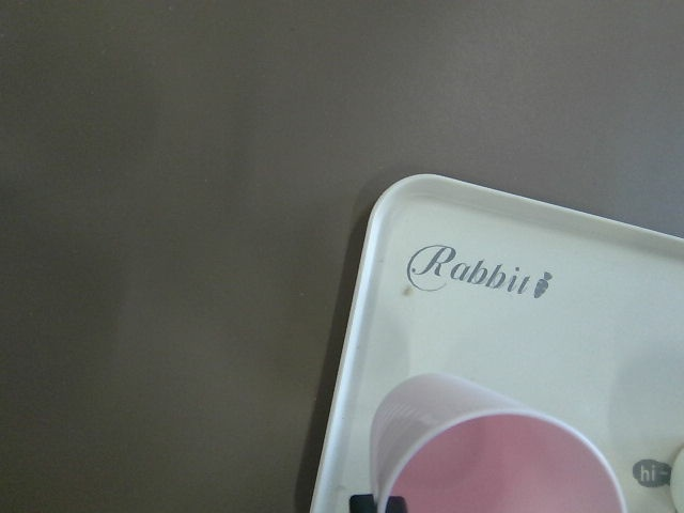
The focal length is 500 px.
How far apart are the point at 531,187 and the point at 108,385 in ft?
0.847

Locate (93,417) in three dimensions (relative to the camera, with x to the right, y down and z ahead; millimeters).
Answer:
(-123, 78, 246)

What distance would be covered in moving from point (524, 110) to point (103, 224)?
0.811 ft

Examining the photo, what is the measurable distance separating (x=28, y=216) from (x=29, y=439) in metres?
0.109

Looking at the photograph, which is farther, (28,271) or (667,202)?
(667,202)

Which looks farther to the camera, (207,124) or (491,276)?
(491,276)

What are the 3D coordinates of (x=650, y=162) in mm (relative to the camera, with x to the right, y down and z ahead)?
(195, -61, 313)

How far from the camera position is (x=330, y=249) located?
0.273m

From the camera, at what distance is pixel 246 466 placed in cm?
25.7

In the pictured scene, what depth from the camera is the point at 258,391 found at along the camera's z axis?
0.856 ft

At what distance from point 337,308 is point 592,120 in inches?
7.79

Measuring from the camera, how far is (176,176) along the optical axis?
0.261 m

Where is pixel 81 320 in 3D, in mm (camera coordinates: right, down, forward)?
(-130, 30, 248)

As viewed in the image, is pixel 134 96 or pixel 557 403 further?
pixel 557 403

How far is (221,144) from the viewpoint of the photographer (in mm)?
267

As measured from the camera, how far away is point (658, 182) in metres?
0.313

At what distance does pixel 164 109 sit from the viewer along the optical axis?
263 mm

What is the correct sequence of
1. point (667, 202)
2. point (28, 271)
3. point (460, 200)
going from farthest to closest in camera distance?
1. point (667, 202)
2. point (460, 200)
3. point (28, 271)

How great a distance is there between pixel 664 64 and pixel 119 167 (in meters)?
0.340

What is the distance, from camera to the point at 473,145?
293 mm

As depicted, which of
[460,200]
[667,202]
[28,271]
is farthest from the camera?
[667,202]

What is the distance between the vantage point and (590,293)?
11.72 inches

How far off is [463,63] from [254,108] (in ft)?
0.415
